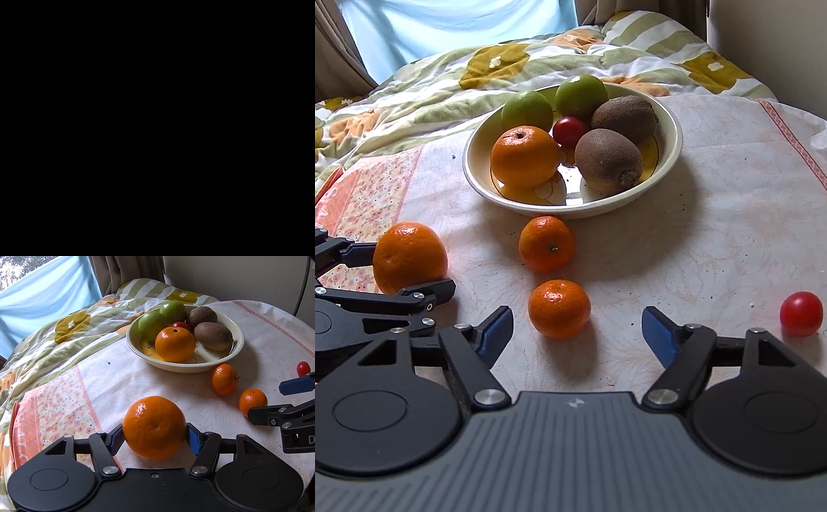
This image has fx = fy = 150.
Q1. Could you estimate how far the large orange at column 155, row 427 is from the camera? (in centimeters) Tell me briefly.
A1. Approximately 11.6 cm.

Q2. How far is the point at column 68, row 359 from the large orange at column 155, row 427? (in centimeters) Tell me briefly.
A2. Around 64.4 cm.

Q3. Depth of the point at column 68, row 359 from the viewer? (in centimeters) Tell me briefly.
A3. That's 59.8 cm.

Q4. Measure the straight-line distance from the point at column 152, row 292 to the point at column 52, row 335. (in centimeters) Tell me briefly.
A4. Just about 71.6 cm.

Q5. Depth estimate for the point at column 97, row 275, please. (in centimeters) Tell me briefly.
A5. The point at column 97, row 275 sits about 91.5 cm away.

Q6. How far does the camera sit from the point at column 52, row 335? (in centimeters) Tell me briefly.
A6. 73.5 cm, roughly.

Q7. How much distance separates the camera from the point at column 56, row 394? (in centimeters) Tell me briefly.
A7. It's roughly 22.7 cm from the lens.

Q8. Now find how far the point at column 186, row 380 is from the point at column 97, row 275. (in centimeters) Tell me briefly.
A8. That's roughly 124.8 cm.

